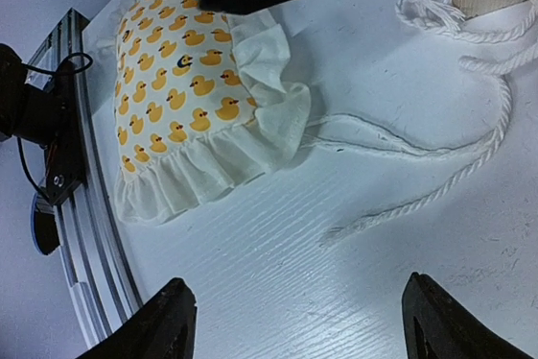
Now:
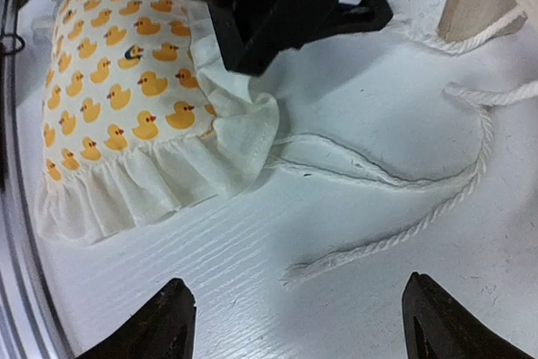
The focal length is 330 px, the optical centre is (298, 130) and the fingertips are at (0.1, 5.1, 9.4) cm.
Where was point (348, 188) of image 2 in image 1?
[376, 159]
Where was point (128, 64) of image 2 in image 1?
[181, 71]
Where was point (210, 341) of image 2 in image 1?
[262, 299]
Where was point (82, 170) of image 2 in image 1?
[153, 161]
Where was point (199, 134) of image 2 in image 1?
[244, 123]
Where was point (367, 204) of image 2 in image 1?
[393, 173]
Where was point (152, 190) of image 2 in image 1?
[211, 172]
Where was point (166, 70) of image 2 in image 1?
[212, 73]
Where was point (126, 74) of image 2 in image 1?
[180, 79]
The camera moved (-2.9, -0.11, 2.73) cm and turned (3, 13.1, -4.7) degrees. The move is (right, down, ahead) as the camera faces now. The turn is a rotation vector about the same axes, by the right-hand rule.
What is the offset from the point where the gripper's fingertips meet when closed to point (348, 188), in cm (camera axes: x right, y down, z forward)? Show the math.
In image 1: (376, 159)
Lens distortion: small
Corrected for the turn = (376, 159) rotated by (-3, -13.1, 4.7) degrees = (296, 179)
Shift in x = 296 − 348 = -52 px
Pixels from centre = 296 − 298 = -2 px
Depth = (focal length × move right − pixels from centre × move ahead) ÷ shift = (330 × (-2.9) − (-2) × 2.73) ÷ (-52) = (-957 − (-5.46)) ÷ (-52) = -951.54 ÷ (-52) = 18.3 cm
Right of the camera = (x − centre x) × depth ÷ focal length = (348 − 298) × 18.3 ÷ 330 = 2.8 cm
Down from the camera = (y − centre y) × depth ÷ focal length = (188 − 130) × 18.3 ÷ 330 = 3.2 cm
Offset = (right, down, depth) − fingertips = (2.8, 3.2, 18.3) − (0.1, 5.1, 9.4) = (2.7, -1.9, 8.9) cm
Would closing now pinch that exact spot? no
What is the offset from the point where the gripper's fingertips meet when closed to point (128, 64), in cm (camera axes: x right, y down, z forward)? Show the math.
In image 1: (181, 71)
Lens distortion: too large to triangulate
Depth by eye ≈ 16.8 cm
Right of the camera ≈ -9.6 cm
Down from the camera ≈ -3.7 cm
Offset = (right, down, depth) − fingertips = (-9.6, -3.7, 16.8) − (0.1, 5.1, 9.4) = (-9.7, -8.8, 7.4) cm
Would closing now pinch that exact spot? no
